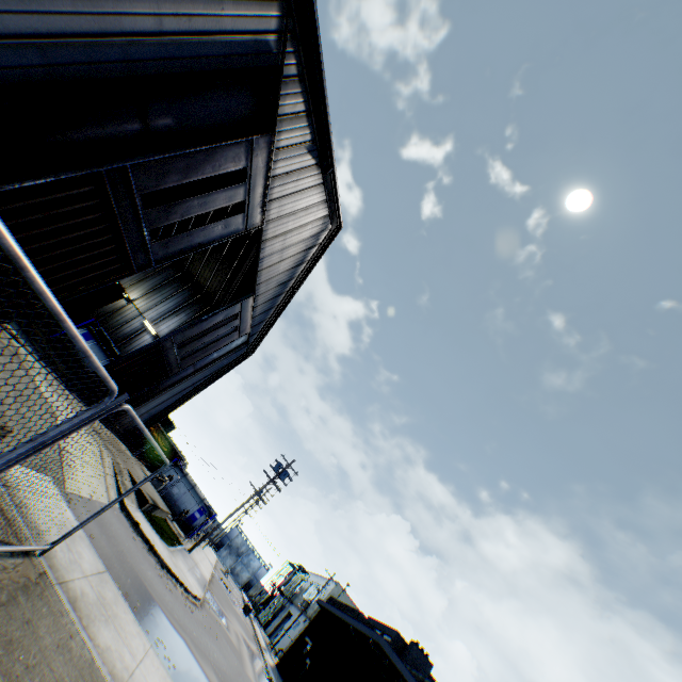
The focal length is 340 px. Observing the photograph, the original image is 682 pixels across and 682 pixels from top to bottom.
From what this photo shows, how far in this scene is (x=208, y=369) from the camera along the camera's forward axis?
2561cm

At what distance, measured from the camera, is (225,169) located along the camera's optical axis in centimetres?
1265

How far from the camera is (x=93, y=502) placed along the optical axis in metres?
11.1

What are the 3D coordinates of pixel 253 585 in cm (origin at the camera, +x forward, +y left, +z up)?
(6944, 1790, -4980)

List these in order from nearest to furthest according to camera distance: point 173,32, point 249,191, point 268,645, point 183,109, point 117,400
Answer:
1. point 117,400
2. point 173,32
3. point 183,109
4. point 249,191
5. point 268,645

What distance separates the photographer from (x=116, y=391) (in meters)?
3.32

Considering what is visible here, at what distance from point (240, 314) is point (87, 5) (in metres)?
15.8

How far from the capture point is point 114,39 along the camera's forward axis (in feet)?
26.0

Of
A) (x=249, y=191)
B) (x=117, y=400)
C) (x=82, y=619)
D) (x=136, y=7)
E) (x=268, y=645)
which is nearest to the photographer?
(x=117, y=400)

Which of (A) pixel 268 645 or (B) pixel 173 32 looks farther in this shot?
(A) pixel 268 645

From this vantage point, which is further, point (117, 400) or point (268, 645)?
point (268, 645)

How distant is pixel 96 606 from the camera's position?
6.12m

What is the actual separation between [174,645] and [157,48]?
15.9m

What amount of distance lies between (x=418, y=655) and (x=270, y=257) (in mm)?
32228

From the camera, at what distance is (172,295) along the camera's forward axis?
2956cm

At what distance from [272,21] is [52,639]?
47.4 feet

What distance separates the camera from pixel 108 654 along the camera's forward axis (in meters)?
5.45

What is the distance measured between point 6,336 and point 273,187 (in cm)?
1112

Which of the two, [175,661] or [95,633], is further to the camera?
[175,661]

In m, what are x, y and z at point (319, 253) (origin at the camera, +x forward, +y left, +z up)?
(23.27, 1.49, 6.00)

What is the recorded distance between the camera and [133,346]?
90.5 ft

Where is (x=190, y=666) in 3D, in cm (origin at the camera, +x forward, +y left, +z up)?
(959, 424, -915)

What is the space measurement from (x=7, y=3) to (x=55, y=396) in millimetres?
10613
